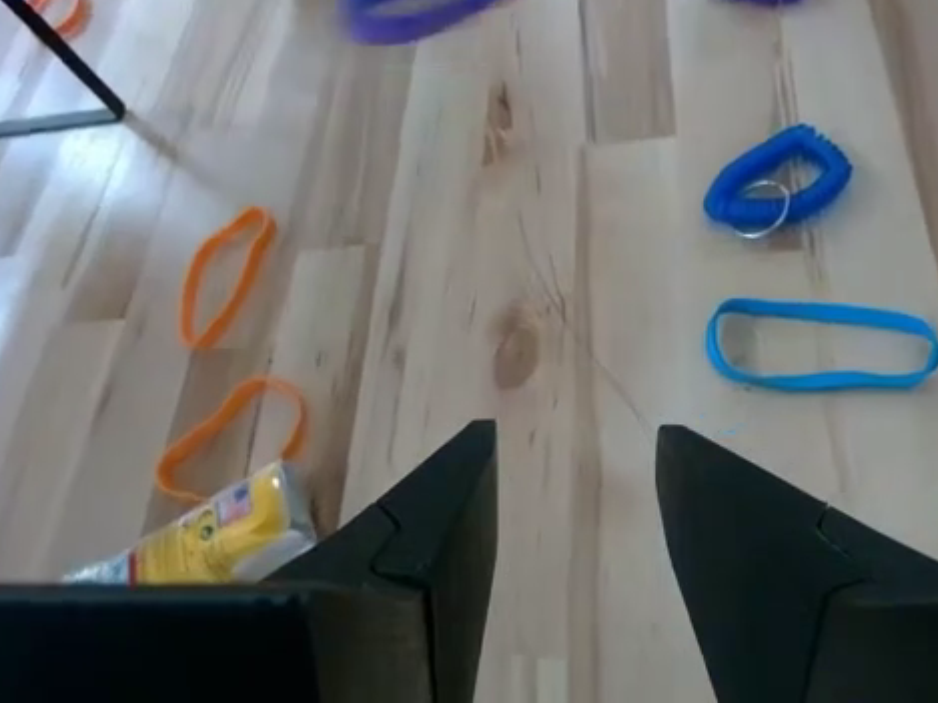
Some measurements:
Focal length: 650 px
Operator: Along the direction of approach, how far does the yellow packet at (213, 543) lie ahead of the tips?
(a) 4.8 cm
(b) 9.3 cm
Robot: (b) 9.3 cm
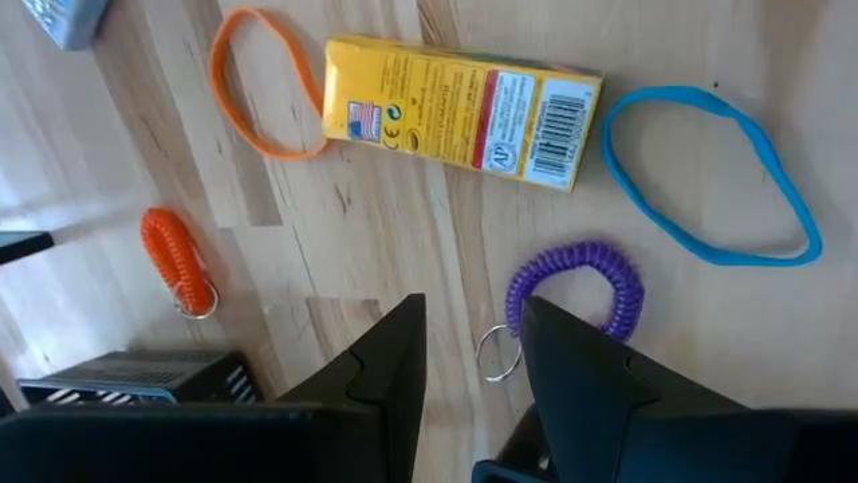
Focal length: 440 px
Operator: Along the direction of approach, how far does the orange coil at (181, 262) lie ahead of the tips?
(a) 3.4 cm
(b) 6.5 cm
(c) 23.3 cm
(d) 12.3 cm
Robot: (d) 12.3 cm
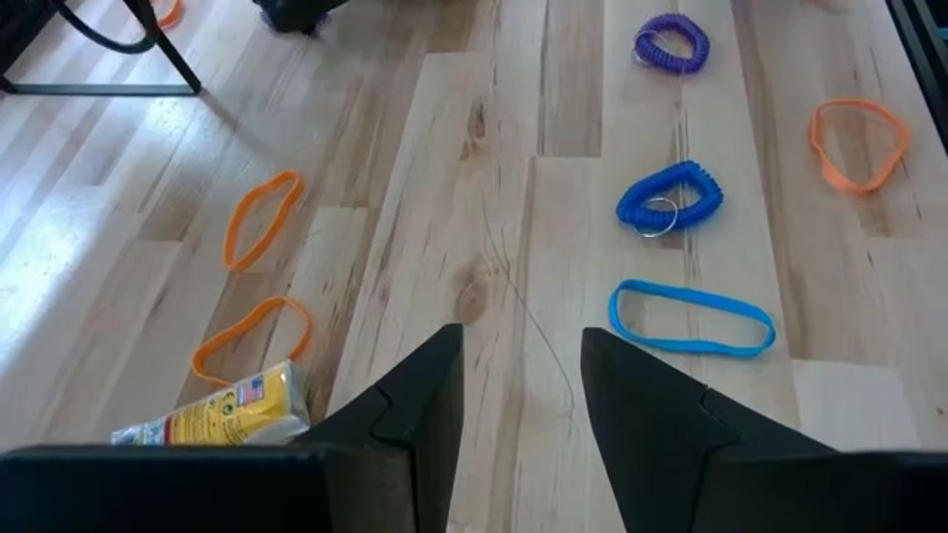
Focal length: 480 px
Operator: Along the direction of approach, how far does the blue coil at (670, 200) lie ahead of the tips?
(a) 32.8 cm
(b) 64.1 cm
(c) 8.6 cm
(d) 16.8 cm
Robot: (d) 16.8 cm
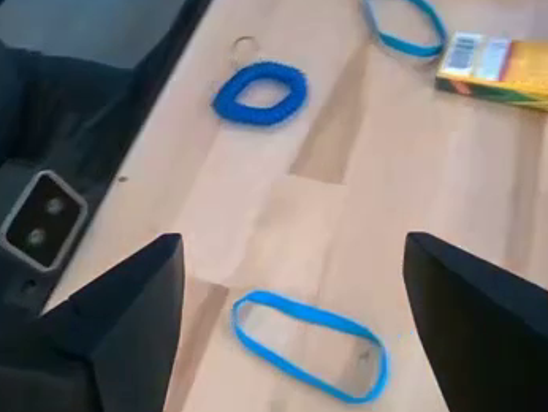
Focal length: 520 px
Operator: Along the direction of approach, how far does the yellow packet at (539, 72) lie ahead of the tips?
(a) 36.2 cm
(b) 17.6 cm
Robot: (b) 17.6 cm
